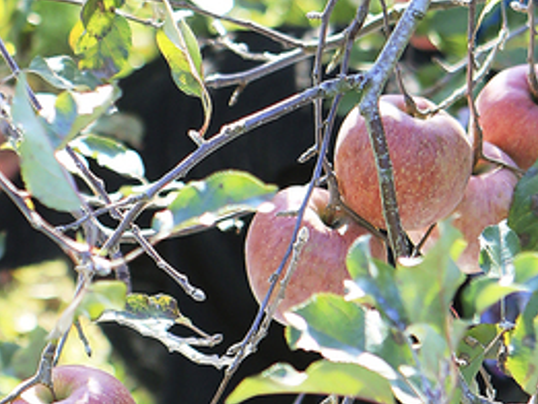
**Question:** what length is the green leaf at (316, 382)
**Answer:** 7.5 cm

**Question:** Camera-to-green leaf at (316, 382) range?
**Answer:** 89.4 cm

